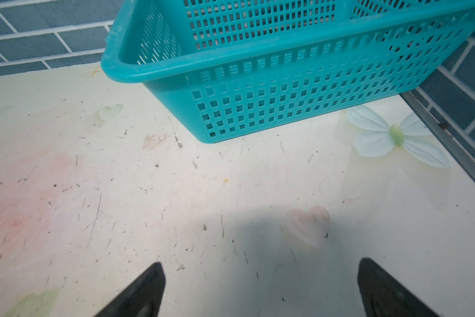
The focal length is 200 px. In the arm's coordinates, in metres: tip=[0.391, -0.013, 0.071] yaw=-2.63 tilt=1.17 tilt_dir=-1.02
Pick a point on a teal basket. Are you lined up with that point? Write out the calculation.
Teal basket: pixel (255, 53)
Where the gripper would land if lowered straight down: (263, 288)
Error right in the image ~ 0.002 m
Error up in the image ~ 0.107 m
Image right, in the arm's axes = (cos(yaw), sin(yaw)) = (cos(-2.63), sin(-2.63)) = (-0.872, -0.490)
Image up, in the arm's axes = (-sin(yaw), cos(yaw)) = (0.490, -0.872)
Move = error right * image right + error up * image up = 0.002 * (-0.872, -0.490) + 0.107 * (0.490, -0.872) = (0.051, -0.094) m
Goal = tip + move = (0.391, -0.013) + (0.051, -0.094) = (0.442, -0.107) m
Distance to move = sqrt(0.051**2 + (-0.094)**2) = 0.107 m
Lined up (within 0.02 m)? 0.107 >= 0.02, so no
